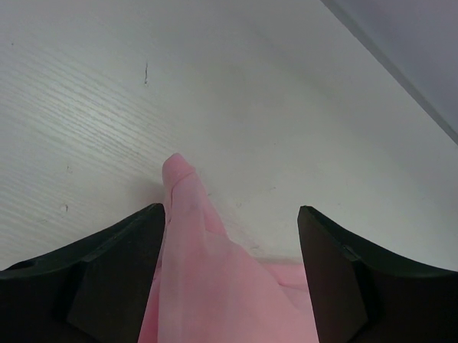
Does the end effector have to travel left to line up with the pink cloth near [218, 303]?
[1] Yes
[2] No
1
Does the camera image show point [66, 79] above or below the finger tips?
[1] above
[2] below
1
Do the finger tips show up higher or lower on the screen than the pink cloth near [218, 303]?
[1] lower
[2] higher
2
